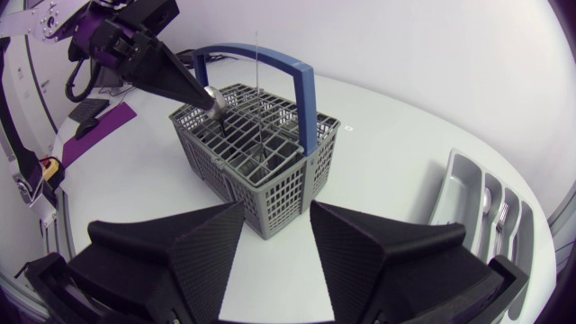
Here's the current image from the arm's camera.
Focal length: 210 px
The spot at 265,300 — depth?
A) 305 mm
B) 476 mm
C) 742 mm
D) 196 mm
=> D
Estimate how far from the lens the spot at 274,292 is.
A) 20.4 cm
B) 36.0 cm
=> A
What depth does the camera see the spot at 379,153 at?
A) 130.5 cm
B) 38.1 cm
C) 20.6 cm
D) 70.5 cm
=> B
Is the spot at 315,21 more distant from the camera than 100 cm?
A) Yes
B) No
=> B
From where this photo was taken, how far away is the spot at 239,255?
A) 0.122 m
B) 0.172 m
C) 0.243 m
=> C
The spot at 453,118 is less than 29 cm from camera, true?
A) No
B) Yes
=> A
